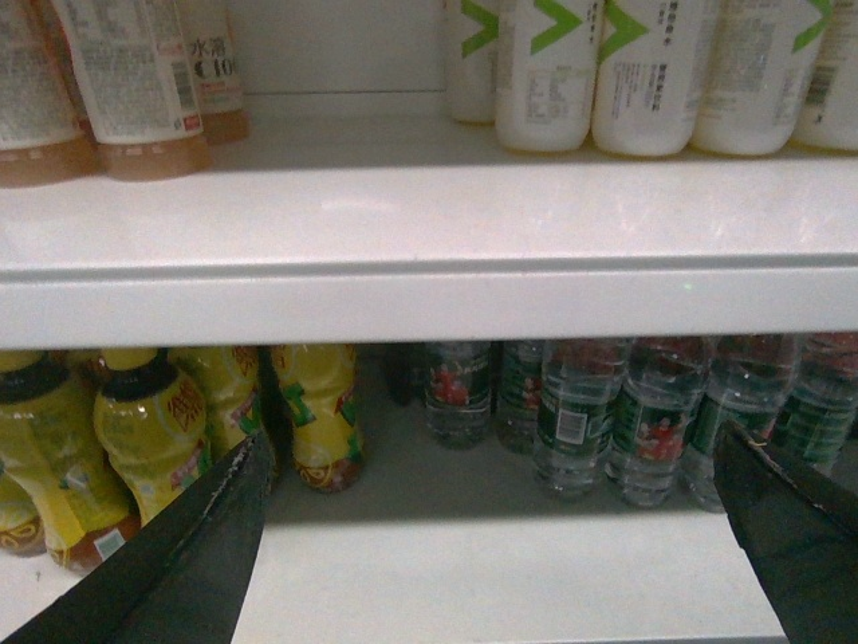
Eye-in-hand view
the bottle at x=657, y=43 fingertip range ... 304 millimetres
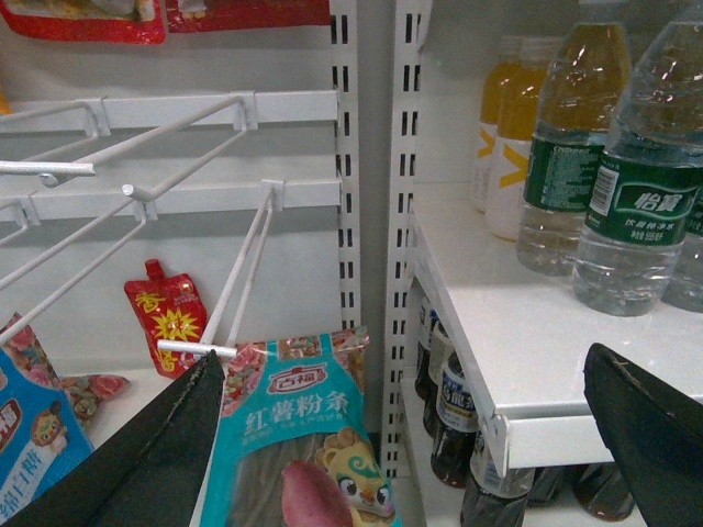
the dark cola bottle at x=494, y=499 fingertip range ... 390 millimetres
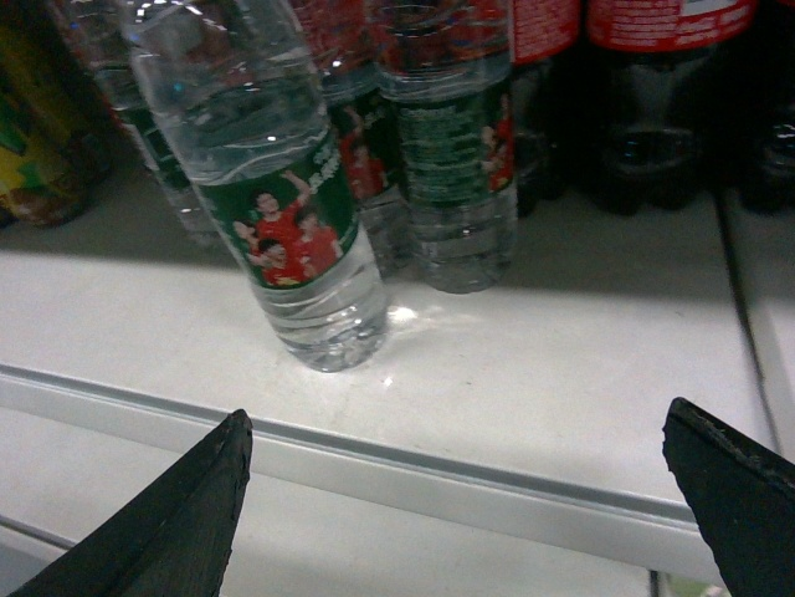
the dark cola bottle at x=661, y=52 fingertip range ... 231 millimetres
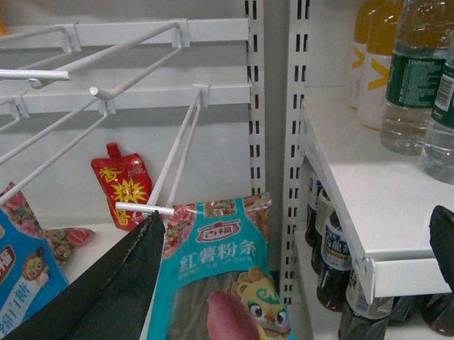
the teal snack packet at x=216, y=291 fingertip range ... 396 millimetres
